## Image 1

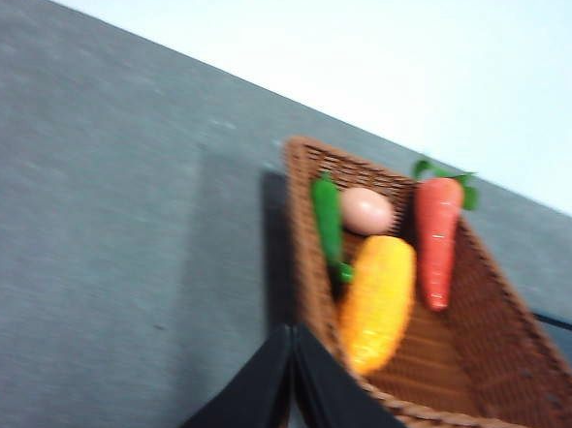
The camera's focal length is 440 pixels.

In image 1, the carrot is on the right.
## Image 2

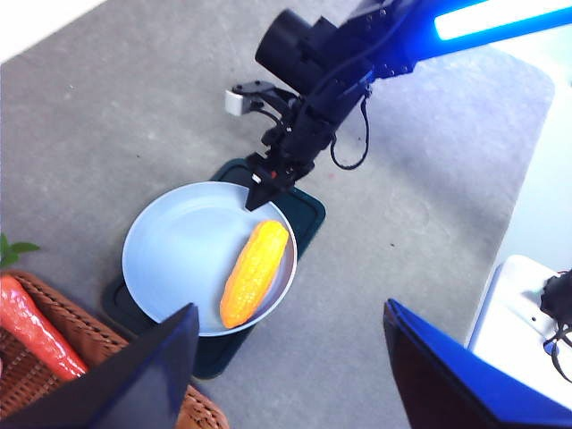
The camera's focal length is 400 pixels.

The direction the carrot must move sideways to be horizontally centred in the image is right.
